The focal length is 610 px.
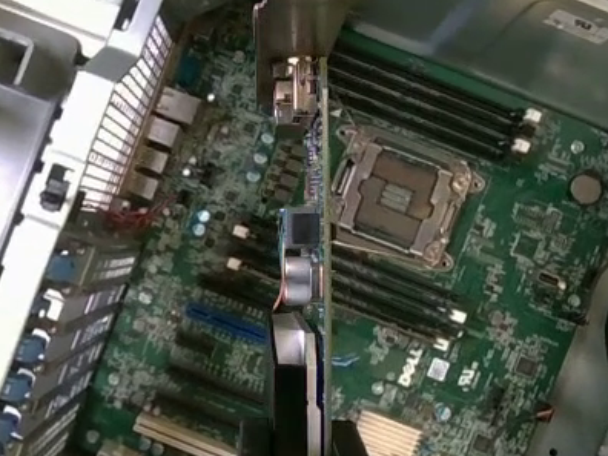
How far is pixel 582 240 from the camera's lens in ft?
1.342

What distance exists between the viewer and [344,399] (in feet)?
1.307

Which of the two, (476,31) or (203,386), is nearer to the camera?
(476,31)

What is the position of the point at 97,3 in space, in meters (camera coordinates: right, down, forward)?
(-0.143, -0.155, 0.414)

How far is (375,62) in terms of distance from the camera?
40.1 centimetres

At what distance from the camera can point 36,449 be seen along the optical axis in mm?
309

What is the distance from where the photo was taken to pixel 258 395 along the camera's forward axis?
39.2 centimetres

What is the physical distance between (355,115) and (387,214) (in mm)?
67

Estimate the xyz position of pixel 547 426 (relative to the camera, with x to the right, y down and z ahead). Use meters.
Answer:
(0.163, 0.134, 0.415)

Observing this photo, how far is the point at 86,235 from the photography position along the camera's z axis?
0.293 m

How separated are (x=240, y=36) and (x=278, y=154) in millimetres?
82

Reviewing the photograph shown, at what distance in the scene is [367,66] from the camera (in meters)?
0.402

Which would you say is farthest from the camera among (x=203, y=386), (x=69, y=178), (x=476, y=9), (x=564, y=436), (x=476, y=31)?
(x=564, y=436)

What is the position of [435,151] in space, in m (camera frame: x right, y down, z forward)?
(0.084, -0.049, 0.403)

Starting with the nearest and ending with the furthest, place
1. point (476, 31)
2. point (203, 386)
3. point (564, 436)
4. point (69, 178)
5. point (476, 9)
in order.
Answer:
point (69, 178)
point (476, 9)
point (476, 31)
point (203, 386)
point (564, 436)

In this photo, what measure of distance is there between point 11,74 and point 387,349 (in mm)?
307

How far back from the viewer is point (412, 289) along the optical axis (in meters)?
0.400

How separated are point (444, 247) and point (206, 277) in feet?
0.508

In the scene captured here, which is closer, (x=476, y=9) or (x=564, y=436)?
(x=476, y=9)

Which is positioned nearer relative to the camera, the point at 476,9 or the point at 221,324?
the point at 476,9

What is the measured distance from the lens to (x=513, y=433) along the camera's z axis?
0.405 meters

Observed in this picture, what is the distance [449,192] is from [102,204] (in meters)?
0.217

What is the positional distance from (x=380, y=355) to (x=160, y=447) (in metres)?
0.155
